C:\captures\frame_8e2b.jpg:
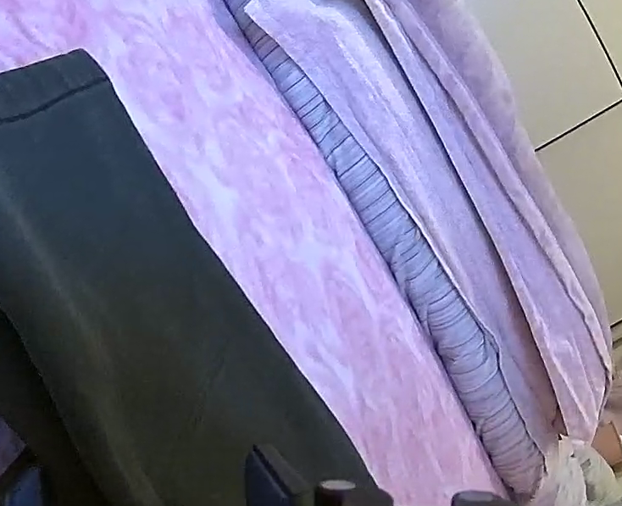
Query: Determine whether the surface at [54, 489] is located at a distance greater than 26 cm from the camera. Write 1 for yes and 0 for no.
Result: 0
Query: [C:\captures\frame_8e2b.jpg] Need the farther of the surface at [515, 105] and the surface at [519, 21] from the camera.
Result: surface at [519, 21]
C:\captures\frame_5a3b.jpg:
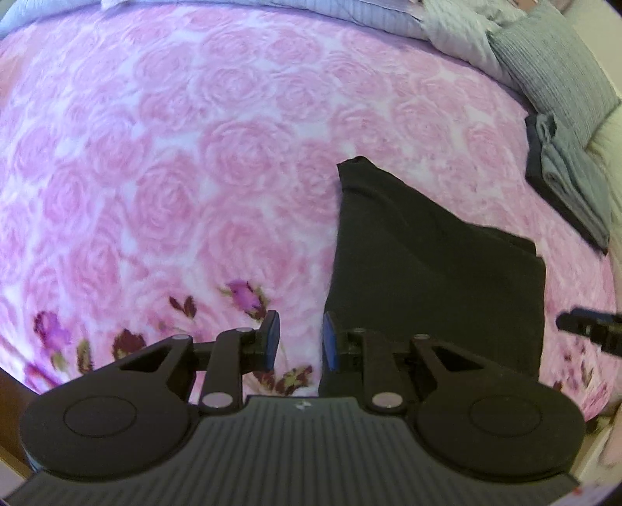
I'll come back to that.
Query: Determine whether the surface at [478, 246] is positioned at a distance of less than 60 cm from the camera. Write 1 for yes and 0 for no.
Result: 1
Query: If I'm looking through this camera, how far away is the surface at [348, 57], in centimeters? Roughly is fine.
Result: 45
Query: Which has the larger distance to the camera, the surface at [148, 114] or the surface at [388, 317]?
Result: surface at [148, 114]
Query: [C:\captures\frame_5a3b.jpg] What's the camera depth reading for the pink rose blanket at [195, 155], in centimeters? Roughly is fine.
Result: 32
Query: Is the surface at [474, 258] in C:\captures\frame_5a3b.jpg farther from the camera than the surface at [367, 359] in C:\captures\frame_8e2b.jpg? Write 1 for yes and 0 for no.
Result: 0
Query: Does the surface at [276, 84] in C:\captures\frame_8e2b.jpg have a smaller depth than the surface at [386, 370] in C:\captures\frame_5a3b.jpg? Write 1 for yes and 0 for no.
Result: 0
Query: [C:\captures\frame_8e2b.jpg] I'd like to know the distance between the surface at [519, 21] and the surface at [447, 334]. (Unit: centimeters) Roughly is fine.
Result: 188
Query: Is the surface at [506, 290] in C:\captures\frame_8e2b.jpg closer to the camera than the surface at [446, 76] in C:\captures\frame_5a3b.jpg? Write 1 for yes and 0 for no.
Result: 0
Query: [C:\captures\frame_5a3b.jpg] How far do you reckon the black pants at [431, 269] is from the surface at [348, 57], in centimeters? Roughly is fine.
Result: 42
